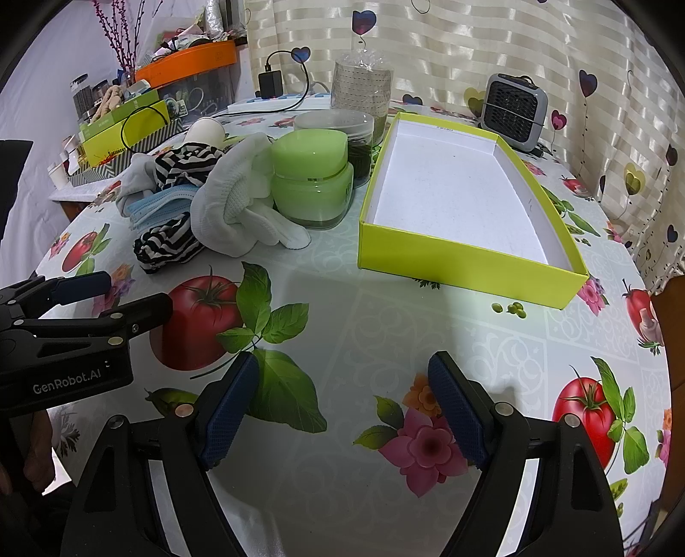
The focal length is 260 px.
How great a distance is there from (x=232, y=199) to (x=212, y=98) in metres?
0.67

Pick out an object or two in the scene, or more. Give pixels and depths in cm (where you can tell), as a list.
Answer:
- green jar [313, 184]: 15.4 cm
- clear container [343, 129]
- small grey heater [514, 109]: 30.0 cm
- glove [236, 206]: 14.0 cm
- yellow-green box [467, 257]: 13.0 cm

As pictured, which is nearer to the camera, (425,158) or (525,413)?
(525,413)

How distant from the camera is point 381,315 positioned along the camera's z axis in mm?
140

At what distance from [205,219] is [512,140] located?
0.48 meters

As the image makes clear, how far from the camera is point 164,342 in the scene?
0.13m

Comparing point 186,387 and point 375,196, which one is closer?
point 186,387

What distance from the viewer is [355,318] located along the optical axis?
0.14 meters

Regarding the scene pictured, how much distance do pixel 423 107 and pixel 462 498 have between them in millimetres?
659

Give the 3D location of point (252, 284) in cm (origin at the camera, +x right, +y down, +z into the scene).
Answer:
(-5.4, -0.2, 15.5)

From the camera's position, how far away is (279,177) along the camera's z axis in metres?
0.16

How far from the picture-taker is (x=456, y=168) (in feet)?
0.83

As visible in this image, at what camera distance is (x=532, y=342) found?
0.12 m

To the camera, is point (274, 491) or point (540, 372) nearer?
point (274, 491)

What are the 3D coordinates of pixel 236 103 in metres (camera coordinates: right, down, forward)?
(-0.245, -0.430, 0.471)

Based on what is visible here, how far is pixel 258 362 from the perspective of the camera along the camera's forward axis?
0.386 ft

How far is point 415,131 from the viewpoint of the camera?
313mm

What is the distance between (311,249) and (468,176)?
0.646 feet
